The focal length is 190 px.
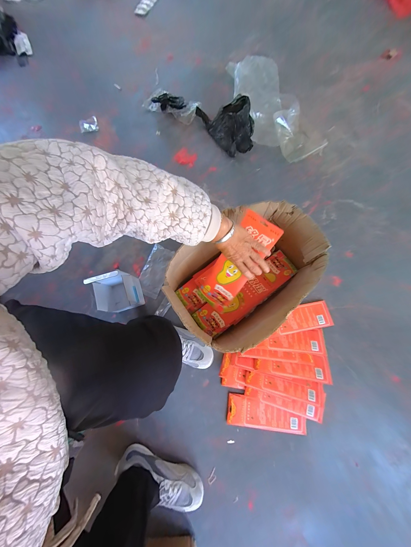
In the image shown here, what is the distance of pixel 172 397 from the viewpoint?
2.054ft

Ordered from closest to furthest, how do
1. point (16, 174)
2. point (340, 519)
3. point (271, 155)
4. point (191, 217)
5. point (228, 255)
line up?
point (16, 174) → point (191, 217) → point (228, 255) → point (340, 519) → point (271, 155)

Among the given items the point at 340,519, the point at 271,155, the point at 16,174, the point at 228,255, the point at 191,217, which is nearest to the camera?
the point at 16,174

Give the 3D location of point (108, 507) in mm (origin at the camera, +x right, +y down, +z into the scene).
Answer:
(-208, 503, 407)

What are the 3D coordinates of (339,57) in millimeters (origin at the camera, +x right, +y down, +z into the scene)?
(735, -1184, 1036)

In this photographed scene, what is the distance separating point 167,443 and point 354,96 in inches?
66.86

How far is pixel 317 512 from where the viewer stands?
0.55 meters

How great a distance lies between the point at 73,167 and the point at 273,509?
95.1cm

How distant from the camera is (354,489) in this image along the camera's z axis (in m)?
0.57

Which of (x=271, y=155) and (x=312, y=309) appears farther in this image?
(x=271, y=155)

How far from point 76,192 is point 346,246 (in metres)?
0.88

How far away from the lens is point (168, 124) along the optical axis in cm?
88.5

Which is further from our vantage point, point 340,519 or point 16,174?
point 340,519

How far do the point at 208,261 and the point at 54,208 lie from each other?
18.73 inches

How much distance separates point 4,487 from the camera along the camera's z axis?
0.418ft

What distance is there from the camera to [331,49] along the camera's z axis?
1051 mm

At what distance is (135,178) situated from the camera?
0.730 feet

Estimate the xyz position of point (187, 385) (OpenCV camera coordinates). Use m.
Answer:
(-0.058, 0.372, 0.629)

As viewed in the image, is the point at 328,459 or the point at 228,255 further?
the point at 328,459

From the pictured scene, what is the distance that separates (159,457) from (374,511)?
653mm

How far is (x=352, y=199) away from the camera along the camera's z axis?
0.80 metres

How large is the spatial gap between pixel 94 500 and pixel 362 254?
97.8 cm

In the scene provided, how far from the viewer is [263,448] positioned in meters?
0.58
